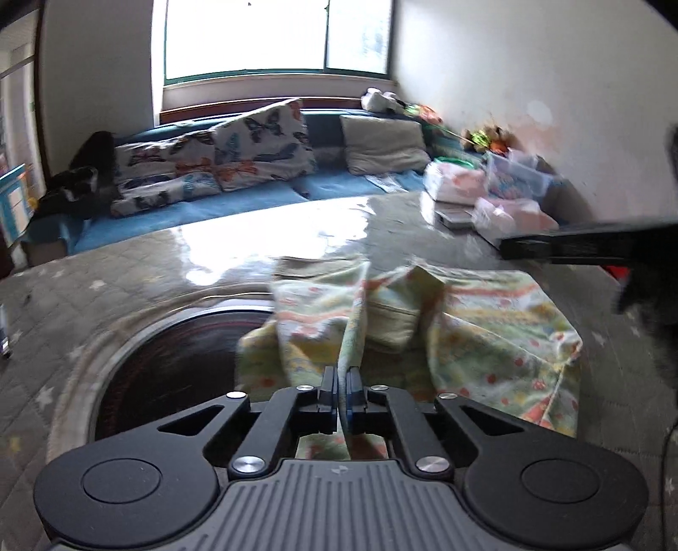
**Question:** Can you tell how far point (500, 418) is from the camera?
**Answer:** ~0.08 meters

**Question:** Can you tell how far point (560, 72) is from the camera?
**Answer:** ~1.10 meters

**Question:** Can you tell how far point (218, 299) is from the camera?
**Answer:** ~0.30 meters

